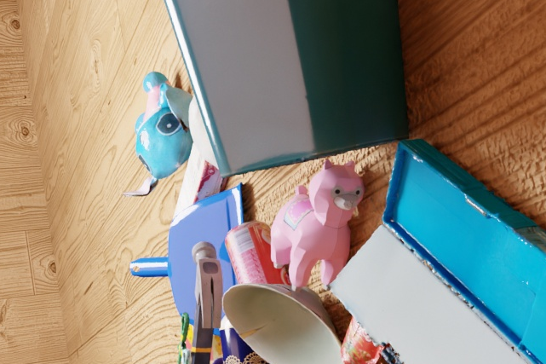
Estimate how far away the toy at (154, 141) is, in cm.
135.8
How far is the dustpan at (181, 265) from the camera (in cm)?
122.4
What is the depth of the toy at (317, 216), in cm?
88.2
